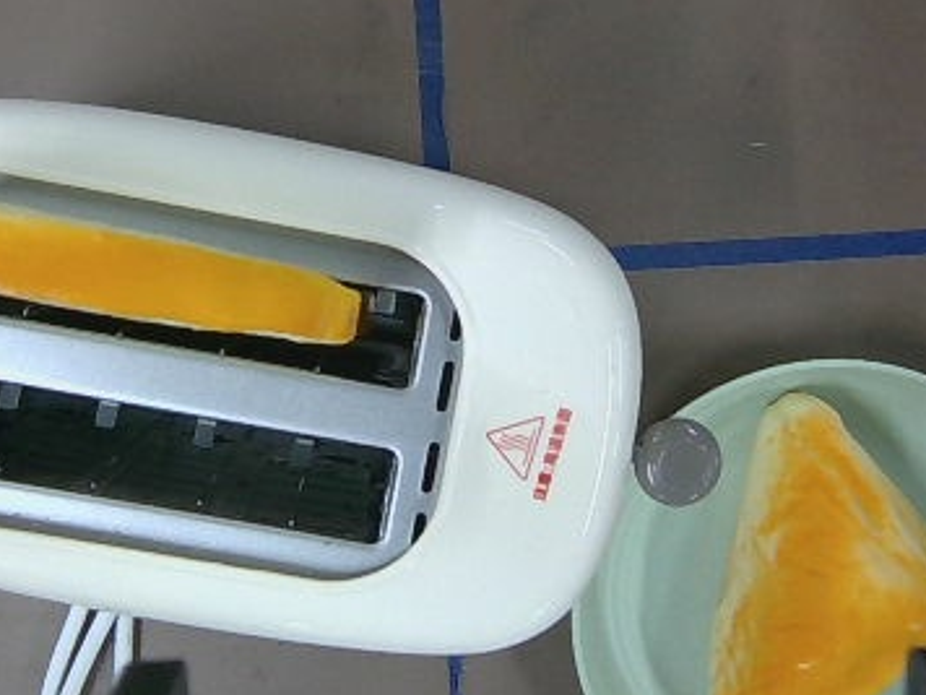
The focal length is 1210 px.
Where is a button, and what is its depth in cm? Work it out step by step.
Pixel: (674, 467)
Edges: (678, 417), (678, 506)
Size in the image = 506 - 417 = 89 px
True size ≈ 2.4 cm
Distance from the camera = focal length × true size / size in the image = 1210 × 2.4 / 89 = 32.6 cm
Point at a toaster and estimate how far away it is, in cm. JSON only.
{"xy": [524, 300], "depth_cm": 31.3}
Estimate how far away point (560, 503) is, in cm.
31.5
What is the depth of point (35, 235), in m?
0.23
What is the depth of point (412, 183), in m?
0.32
